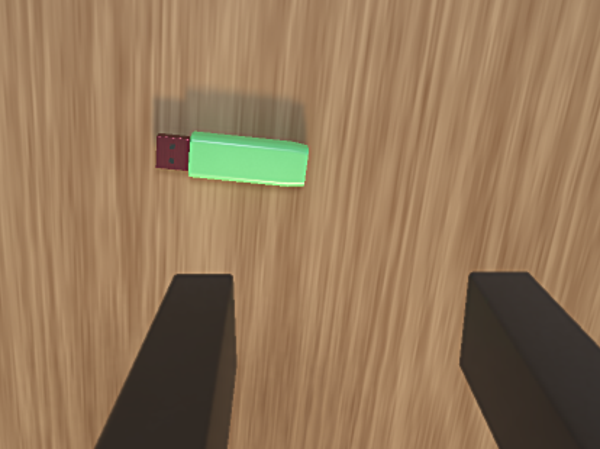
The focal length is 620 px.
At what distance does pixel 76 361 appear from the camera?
256 mm

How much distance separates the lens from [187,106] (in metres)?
0.219

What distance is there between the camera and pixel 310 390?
0.269m

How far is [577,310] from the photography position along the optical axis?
0.262 metres

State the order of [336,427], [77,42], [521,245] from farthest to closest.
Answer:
[336,427] → [521,245] → [77,42]

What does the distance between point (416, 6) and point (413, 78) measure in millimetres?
25

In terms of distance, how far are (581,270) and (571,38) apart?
93mm

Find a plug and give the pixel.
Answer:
(234,158)

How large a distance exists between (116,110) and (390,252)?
0.385 feet

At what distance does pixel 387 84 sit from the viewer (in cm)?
22.1

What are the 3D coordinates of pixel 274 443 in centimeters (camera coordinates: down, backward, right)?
(9.8, -27.8, -1.2)

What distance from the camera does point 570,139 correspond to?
0.234m

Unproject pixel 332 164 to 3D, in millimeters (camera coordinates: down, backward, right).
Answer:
(-23, -231, 12)

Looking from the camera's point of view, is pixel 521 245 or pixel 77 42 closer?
pixel 77 42

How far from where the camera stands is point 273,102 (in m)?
0.221

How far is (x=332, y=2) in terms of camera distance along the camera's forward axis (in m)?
0.210
